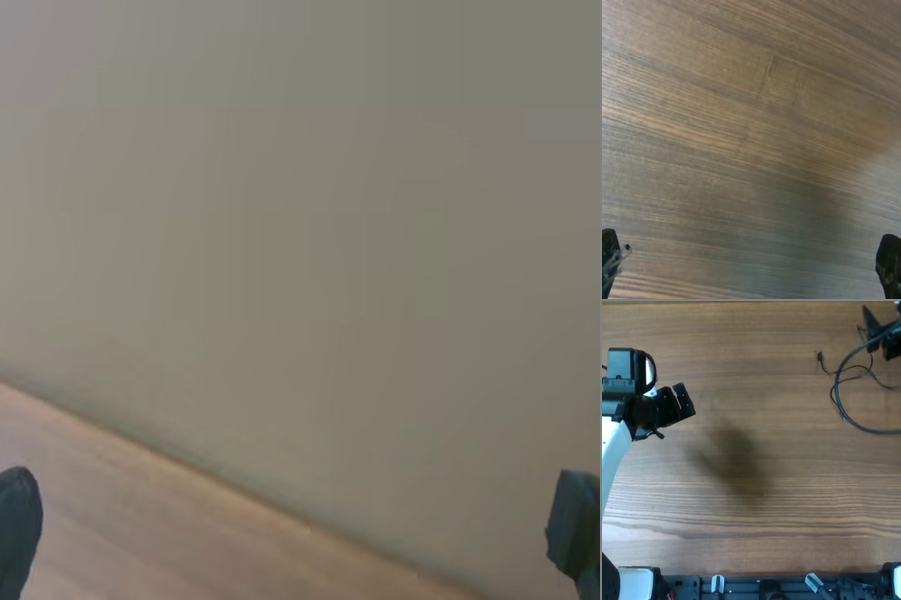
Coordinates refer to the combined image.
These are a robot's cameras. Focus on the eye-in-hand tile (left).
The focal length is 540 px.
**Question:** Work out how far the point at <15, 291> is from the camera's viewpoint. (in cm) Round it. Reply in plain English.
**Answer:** Looks like 52 centimeters.

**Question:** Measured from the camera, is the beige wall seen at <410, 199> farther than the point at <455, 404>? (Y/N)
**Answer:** N

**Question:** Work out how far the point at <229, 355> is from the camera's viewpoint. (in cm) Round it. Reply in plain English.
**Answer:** 47 centimeters.

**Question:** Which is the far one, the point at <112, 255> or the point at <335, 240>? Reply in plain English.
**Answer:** The point at <112, 255> is the farther one.

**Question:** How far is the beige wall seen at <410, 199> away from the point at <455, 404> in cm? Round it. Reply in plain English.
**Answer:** Roughly 17 centimeters in a straight line.

